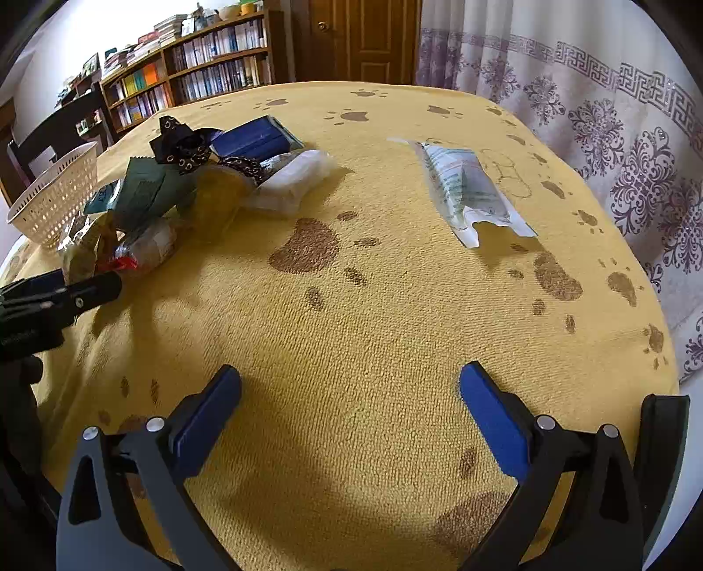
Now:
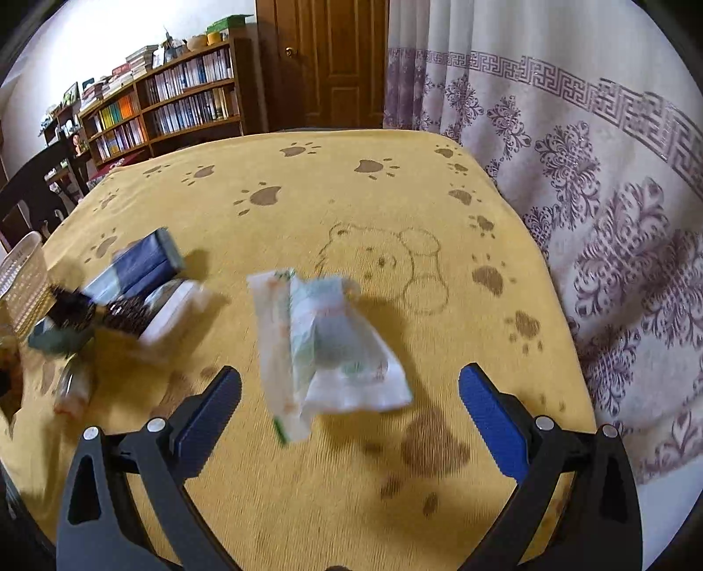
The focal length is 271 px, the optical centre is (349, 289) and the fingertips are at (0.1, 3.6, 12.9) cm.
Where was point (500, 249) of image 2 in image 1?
[555, 175]
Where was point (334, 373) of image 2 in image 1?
[476, 210]
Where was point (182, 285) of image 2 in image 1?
[304, 152]
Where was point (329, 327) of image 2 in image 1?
[472, 173]
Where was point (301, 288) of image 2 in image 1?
[440, 149]
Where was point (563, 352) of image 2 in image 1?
[618, 239]
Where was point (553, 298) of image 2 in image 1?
[601, 210]
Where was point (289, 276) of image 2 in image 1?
[422, 146]
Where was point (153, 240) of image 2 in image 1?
[264, 121]
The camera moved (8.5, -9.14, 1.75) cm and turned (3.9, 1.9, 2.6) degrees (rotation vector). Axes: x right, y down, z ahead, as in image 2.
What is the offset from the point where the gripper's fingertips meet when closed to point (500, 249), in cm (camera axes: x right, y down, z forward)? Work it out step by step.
In image 1: (555, 175)
Lens distortion: too large to triangulate
Depth by eye ≈ 22.7 cm
Right of the camera ≈ 14.3 cm
Down from the camera ≈ -3.8 cm
Offset = (right, down, depth) − fingertips = (14.3, -3.8, 22.7) − (0.1, 3.6, 12.9) = (14.2, -7.4, 9.8) cm
If I closed now, would that point be between the fingertips? no
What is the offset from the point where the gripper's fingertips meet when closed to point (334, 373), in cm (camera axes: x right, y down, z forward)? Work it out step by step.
In image 1: (476, 210)
Lens distortion: too large to triangulate
Depth by eye ≈ 14.5 cm
Right of the camera = (x − centre x) × depth ÷ focal length = (334 − 349) × 14.5 ÷ 271 = -0.8 cm
Down from the camera = (y − centre y) × depth ÷ focal length = (373 − 289) × 14.5 ÷ 271 = 4.5 cm
Offset = (right, down, depth) − fingertips = (-0.8, 4.5, 14.5) − (0.1, 3.6, 12.9) = (-0.9, 0.9, 1.6) cm
If I closed now, would that point be between the fingertips? maybe
